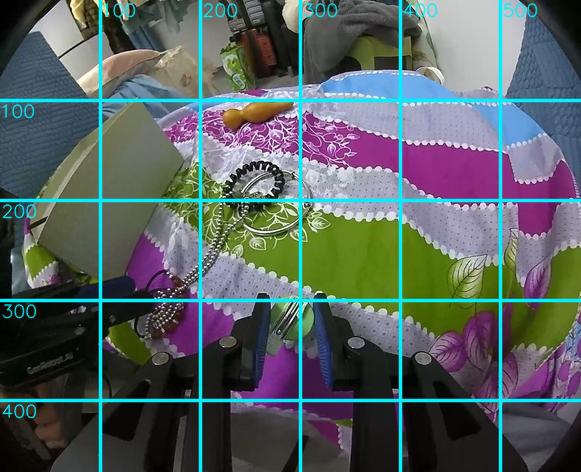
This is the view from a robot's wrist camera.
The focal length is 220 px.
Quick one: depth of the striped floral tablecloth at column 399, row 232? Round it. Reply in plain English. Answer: 14 cm from the camera.
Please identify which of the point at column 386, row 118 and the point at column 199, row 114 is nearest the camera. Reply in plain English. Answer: Should be the point at column 386, row 118.
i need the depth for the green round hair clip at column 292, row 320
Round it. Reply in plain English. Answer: 11 cm, roughly.
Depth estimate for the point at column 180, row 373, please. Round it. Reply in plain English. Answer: Looks like 6 cm.
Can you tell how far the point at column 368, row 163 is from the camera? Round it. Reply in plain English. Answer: The point at column 368, row 163 sits about 18 cm away.
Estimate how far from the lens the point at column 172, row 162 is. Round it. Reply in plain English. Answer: I'd say 23 cm.
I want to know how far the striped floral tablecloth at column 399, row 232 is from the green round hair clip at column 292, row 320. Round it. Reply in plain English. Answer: I get 9 cm.
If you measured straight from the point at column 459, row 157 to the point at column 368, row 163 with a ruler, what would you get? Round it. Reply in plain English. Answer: It comes to 9 cm.
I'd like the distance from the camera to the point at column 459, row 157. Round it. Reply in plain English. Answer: Roughly 15 cm.
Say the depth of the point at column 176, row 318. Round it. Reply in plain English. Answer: It's roughly 15 cm from the lens.
